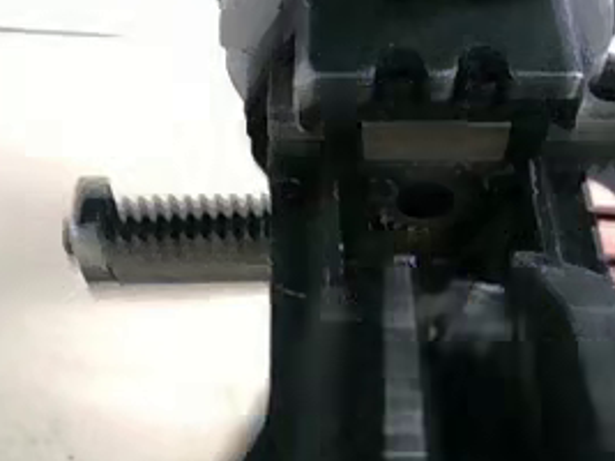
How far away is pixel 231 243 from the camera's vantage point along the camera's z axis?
140 millimetres

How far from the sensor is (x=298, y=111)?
0.111 m

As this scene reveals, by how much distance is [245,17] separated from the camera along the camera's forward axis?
0.420 feet

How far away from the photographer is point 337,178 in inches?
4.56

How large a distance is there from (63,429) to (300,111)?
21.6cm

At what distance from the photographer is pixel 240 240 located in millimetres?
140

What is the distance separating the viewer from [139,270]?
5.58 inches

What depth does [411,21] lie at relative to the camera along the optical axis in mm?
111

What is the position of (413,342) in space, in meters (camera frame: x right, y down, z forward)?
(0.008, 0.009, 0.071)

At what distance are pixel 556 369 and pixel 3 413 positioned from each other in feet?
0.841

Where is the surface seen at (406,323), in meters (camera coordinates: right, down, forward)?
(0.008, 0.008, 0.073)

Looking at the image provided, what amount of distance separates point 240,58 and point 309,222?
3.4 cm

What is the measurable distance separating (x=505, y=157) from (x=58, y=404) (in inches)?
8.89

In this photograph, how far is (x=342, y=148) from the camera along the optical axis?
113mm

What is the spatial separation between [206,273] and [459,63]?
5.6 centimetres

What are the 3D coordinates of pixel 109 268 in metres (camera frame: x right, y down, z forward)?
(-0.030, 0.006, 0.140)

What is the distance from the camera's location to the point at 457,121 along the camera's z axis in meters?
0.110
